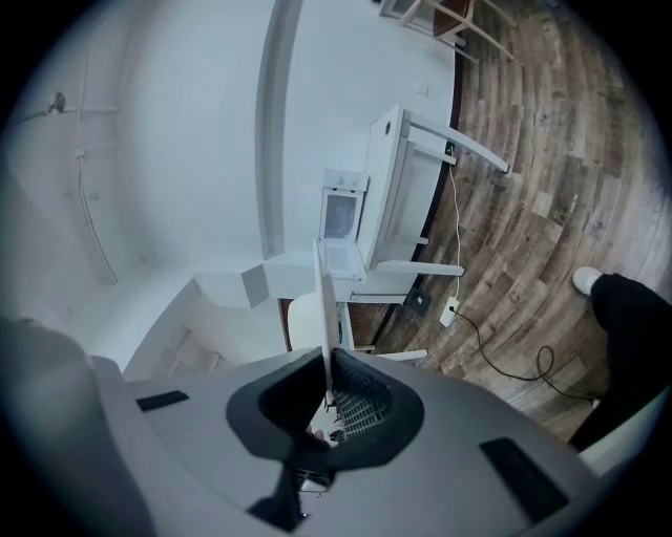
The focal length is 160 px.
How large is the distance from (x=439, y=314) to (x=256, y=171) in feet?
5.774

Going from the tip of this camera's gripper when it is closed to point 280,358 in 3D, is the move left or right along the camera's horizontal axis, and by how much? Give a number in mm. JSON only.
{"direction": "left", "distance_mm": 27}

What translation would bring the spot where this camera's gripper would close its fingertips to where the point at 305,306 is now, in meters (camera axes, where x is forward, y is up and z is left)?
(0.028, 0.020, 0.021)

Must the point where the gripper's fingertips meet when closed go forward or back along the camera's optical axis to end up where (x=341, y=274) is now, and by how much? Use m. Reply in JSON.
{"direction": "forward", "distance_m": 0.655}

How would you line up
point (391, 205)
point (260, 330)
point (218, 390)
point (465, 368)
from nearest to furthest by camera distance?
point (218, 390), point (391, 205), point (465, 368), point (260, 330)

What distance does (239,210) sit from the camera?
3.337ft

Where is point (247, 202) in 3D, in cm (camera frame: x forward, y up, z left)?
(99.5, 46.9, 63.4)

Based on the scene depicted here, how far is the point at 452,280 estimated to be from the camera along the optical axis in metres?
1.069

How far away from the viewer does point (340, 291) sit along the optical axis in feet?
4.711

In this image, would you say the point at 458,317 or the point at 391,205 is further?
the point at 458,317

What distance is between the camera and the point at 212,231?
3.542 ft

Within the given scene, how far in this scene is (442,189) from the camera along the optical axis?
1.146 metres

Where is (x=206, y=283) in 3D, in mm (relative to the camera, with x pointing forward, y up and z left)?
(1150, -131, 1132)

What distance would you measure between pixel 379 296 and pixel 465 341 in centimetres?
82.5

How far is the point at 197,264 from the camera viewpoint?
1141mm

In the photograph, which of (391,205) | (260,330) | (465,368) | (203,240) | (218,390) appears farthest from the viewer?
(260,330)

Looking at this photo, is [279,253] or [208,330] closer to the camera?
[279,253]

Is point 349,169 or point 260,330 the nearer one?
point 349,169

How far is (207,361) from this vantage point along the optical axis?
2.367m

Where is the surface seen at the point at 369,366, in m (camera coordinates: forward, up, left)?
(0.078, -0.054, -0.018)

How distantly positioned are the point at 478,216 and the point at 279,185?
143.4cm

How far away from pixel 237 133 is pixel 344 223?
3.118 ft

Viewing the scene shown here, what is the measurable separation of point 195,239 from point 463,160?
7.516 feet

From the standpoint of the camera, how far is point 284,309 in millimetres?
1773

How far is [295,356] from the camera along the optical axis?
92mm

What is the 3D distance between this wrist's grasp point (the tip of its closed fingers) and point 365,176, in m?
0.888

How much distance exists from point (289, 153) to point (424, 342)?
76.65 inches
